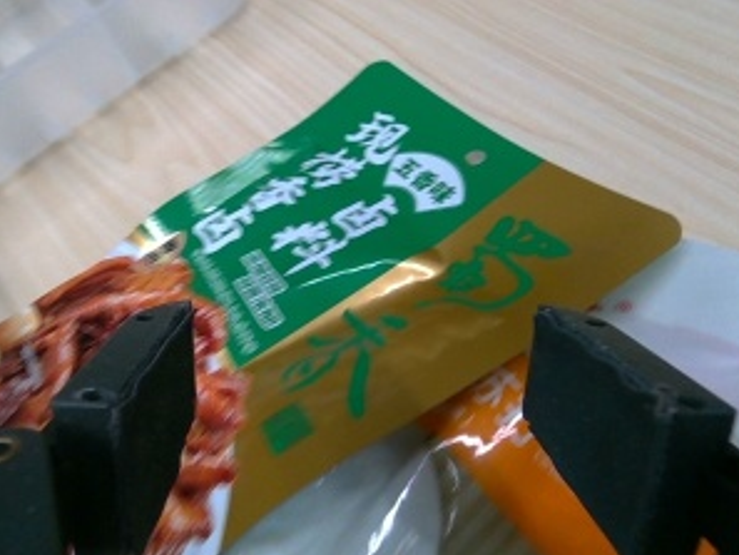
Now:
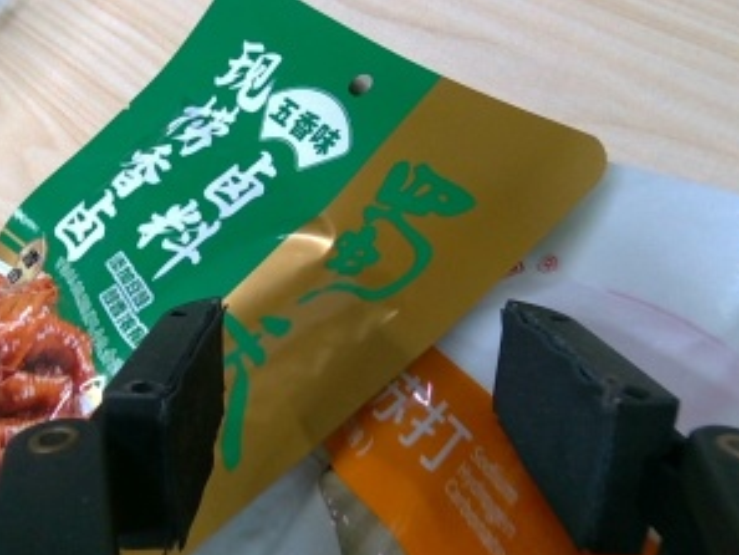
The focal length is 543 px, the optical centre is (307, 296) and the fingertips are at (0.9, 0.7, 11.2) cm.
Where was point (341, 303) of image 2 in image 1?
[453, 311]
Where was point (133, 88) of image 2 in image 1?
[272, 132]
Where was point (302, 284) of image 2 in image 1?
[418, 295]
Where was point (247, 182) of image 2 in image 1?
[371, 215]
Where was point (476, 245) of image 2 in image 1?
[570, 280]
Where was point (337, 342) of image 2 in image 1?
[451, 337]
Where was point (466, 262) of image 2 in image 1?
[561, 292]
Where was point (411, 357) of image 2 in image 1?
[507, 357]
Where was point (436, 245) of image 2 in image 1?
[536, 278]
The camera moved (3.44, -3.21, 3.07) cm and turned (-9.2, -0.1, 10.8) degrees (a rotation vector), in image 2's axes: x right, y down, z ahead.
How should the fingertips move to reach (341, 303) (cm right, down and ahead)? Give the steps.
In image 1: (453, 311)
Lens distortion: small
With the camera's turn undone = (453, 311) rotated by (9.2, 0.1, -10.8) degrees = (448, 196)
Disparity in x = 448 - 341 = 107 px
Pixels from centre = 448 - 307 = 141 px
Depth = (focal length × move right - pixels from centre × move ahead) / disparity = (543 × 3.44 - 141 × 3.07) / 107 = (1867.92 - 432.87) / 107 = 1435.05 / 107 = 13.4 cm
Right of the camera = (x - centre x) × depth / focal length = (341 - 307) × 13.4 / 543 = 0.8 cm
Down from the camera = (y - centre y) × depth / focal length = (303 - 296) × 13.4 / 543 = 0.2 cm
Offset = (right, down, depth) - fingertips = (0.8, 0.2, 13.4) - (0.9, 0.7, 11.2) = (-0.1, -0.5, 2.2) cm
Between the fingers? no
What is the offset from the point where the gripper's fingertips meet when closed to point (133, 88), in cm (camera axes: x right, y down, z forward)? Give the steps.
In image 1: (272, 132)
Lens distortion: small
With the camera's turn undone = (272, 132) rotated by (9.2, 0.1, -10.8) degrees = (230, 42)
Disparity in x = 230 - 133 = 97 px
Pixels from centre = 230 - 307 = -77 px
Depth = (focal length × move right - pixels from centre × move ahead) / disparity = (543 × 3.44 - (-77) × 3.07) / 97 = (1867.92 - (-236.39)) / 97 = 2104.31 / 97 = 21.7 cm
Right of the camera = (x - centre x) × depth / focal length = (133 - 307) × 21.7 / 543 = -7.0 cm
Down from the camera = (y - centre y) × depth / focal length = (88 - 296) × 21.7 / 543 = -8.3 cm
Offset = (right, down, depth) - fingertips = (-7.0, -8.3, 21.7) - (0.9, 0.7, 11.2) = (-7.9, -9.0, 10.5) cm
Between the fingers? no
